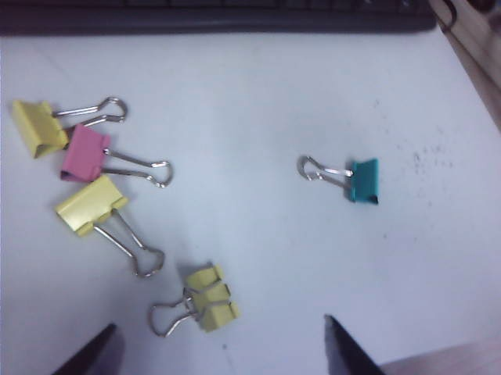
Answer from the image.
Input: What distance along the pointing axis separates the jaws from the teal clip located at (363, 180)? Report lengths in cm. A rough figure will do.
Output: 12
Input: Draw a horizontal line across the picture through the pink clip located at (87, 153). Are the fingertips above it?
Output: Nope.
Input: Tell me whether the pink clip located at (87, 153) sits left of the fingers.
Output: Yep.
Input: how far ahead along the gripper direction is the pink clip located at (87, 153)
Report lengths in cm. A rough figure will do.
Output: 8
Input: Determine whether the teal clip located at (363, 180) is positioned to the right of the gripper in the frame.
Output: Yep.
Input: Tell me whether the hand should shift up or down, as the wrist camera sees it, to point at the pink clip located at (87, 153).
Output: up
